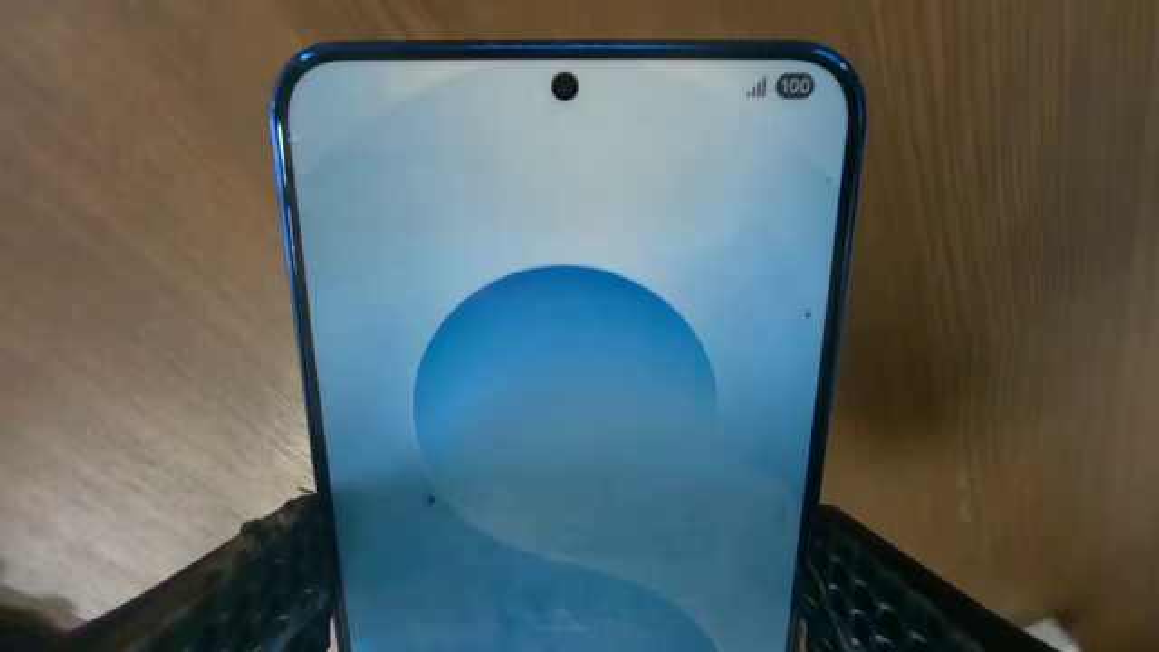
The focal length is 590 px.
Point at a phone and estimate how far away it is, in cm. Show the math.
Pixel: (569, 201)
Edge pixels: (301, 346), (835, 346)
Apparent span = 835 - 301 = 534 px
True span: about 7.5 cm
Distance = focal length * true span / apparent span = 590 * 7.5 / 534 = 8.3 cm
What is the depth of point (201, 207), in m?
0.207
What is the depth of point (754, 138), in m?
0.074
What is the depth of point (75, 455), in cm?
25.5
